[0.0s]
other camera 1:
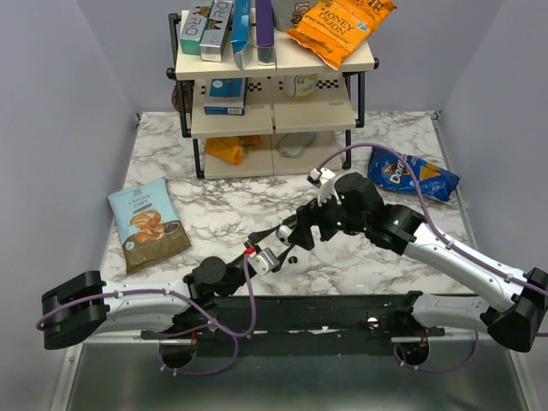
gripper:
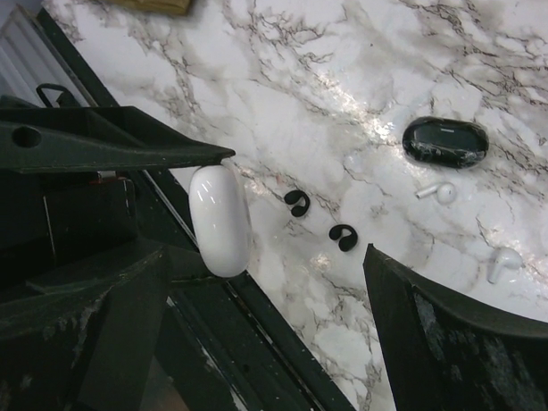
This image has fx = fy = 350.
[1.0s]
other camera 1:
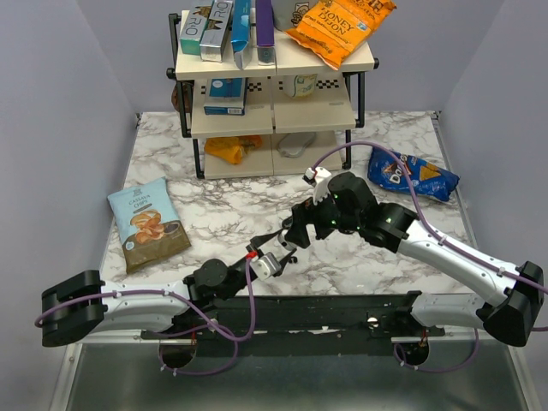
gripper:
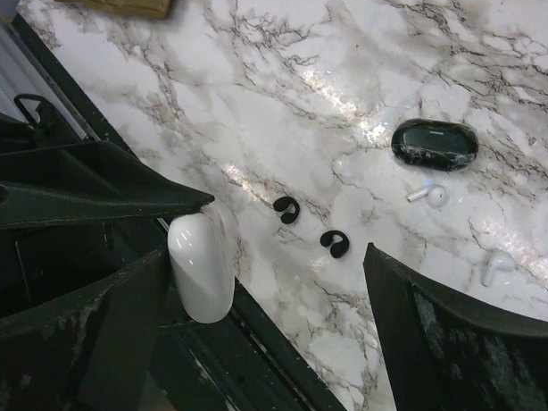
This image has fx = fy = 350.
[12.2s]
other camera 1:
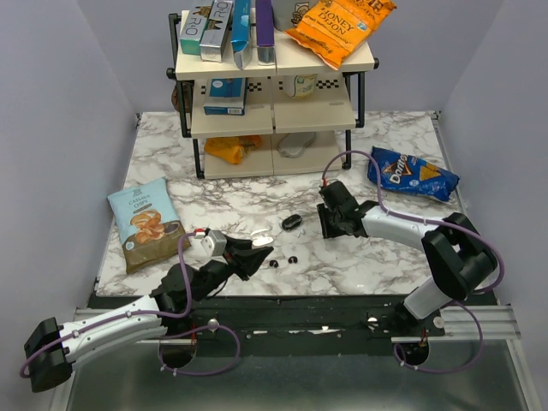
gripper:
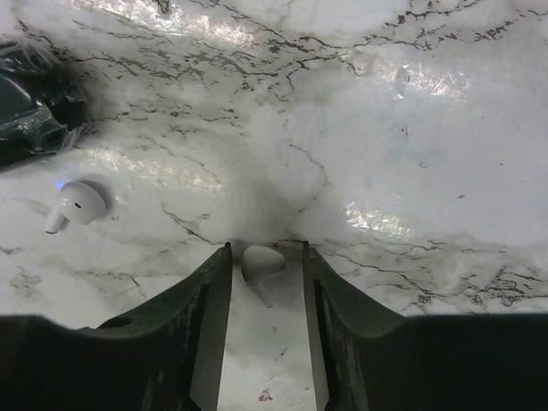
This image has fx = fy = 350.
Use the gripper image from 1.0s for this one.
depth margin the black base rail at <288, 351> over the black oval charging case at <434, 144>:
6.7 cm
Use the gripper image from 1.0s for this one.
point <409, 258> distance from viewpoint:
30.5 cm
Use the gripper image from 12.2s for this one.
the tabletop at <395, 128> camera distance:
13.3 cm
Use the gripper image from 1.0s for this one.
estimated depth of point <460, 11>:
29.7 cm
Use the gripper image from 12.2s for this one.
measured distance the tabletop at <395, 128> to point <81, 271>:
15.1 cm
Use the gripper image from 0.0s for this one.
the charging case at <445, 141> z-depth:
28.2 cm
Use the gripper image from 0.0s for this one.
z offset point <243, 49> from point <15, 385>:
32.7 cm
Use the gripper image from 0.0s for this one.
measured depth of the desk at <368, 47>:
33.6 cm
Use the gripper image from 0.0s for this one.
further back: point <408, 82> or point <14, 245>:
Point <408, 82>
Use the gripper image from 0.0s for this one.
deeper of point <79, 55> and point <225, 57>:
Point <79, 55>
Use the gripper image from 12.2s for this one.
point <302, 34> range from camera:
12.4 cm
